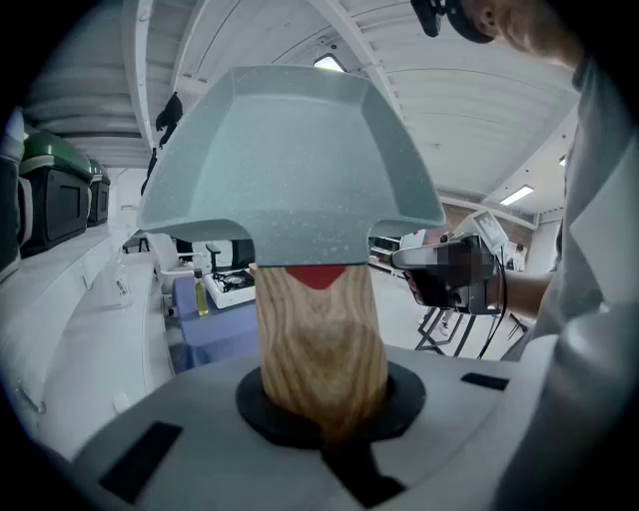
Looking at this photo, is the spot at column 384, row 254 or the spot at column 193, row 308 farther from where the picture was taken?
Answer:
spot at column 384, row 254
I want the one farther from the camera, the spot at column 283, row 291 or the spot at column 445, row 263.
Answer:
spot at column 445, row 263
Roughly how far is the spot at column 193, row 308 from the spot at column 283, row 291 in the actual scene? Give it in meters.
Answer:
0.79
